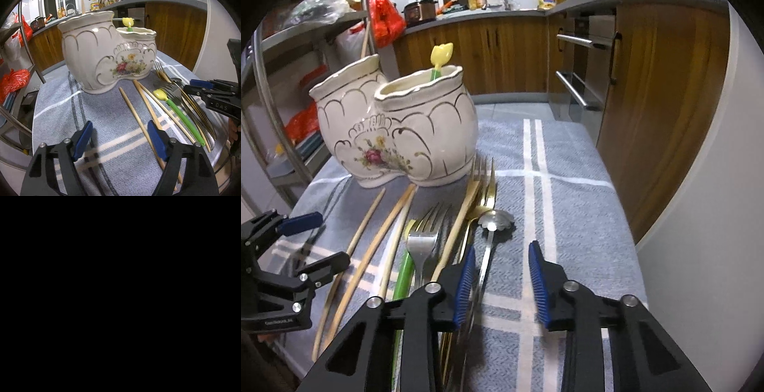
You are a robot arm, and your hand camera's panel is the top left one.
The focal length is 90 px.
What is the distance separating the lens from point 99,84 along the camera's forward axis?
144mm

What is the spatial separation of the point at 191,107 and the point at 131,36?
0.533 ft

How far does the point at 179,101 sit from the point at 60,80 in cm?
26.7

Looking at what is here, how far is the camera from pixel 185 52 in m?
0.32

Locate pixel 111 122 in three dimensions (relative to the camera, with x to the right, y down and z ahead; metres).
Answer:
(-0.011, 0.034, 0.130)

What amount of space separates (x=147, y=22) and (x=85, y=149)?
0.67 meters

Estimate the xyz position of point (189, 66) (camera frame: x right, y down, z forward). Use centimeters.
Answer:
(34.3, -15.9, 33.6)

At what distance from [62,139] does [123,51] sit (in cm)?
16.2

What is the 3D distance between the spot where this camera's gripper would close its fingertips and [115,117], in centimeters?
1.1

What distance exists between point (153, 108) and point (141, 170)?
0.311 ft

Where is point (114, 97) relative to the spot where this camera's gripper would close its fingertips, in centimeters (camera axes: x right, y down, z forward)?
(-0.8, -3.7, 2.9)

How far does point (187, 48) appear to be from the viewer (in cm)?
30.0

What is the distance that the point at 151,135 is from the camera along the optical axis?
0.10m

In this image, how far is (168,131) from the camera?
11.5 centimetres

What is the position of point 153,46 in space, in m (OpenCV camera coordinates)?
(0.059, -0.091, 0.135)

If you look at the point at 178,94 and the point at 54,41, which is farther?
the point at 54,41

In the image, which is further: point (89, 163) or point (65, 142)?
point (89, 163)

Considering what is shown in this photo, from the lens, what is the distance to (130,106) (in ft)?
0.47

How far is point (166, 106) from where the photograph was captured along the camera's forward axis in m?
0.14

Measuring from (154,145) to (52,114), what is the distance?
17.4cm

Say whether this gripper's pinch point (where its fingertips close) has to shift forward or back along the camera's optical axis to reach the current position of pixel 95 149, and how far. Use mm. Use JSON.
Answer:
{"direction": "back", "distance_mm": 26}

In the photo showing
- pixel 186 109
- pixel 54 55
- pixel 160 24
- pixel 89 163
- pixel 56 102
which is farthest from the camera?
pixel 54 55

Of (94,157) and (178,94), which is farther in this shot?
(178,94)

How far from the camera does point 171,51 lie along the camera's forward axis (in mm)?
393

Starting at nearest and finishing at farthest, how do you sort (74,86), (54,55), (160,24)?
1. (74,86)
2. (160,24)
3. (54,55)

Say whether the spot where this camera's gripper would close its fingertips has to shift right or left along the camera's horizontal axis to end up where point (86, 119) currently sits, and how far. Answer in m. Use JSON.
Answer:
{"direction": "left", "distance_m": 0.050}

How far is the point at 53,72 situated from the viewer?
123.5cm
